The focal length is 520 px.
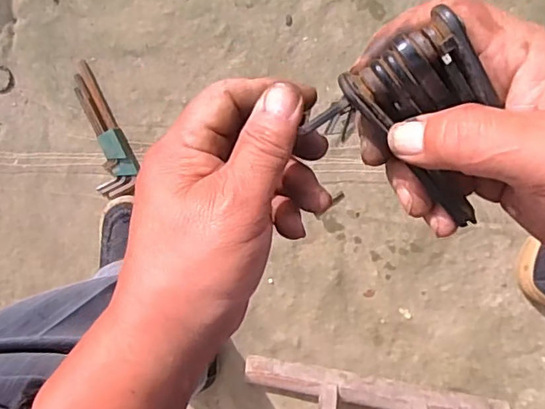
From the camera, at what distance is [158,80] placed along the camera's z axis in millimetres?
655

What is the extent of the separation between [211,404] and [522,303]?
1.379 feet

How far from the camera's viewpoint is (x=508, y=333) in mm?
713

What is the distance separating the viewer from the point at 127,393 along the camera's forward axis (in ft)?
0.704

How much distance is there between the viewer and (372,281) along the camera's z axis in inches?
27.75

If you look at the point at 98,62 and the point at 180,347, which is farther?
the point at 98,62

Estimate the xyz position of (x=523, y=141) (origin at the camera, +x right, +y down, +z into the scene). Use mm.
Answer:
(82, -22, 187)

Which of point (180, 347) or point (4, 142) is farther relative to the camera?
point (4, 142)

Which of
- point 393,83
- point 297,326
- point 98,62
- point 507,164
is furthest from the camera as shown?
point 297,326

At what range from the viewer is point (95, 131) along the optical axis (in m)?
0.645

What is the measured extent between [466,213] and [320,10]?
1.550ft

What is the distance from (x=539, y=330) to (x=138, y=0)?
646mm

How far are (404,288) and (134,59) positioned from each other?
0.453 m

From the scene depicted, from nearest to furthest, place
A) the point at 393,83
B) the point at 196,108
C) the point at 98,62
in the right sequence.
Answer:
1. the point at 393,83
2. the point at 196,108
3. the point at 98,62

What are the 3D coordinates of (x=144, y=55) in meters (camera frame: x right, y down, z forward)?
(-0.165, -0.192, 0.645)

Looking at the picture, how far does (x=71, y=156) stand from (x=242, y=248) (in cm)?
51.2

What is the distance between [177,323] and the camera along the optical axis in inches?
8.50

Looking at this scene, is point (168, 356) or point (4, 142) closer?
point (168, 356)

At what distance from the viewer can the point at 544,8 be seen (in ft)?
2.112

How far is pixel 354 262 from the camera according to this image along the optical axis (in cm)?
69.8

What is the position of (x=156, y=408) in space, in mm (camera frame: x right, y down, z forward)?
(-50, 87, 225)

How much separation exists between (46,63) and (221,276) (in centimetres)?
54.3

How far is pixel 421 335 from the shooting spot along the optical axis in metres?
0.716
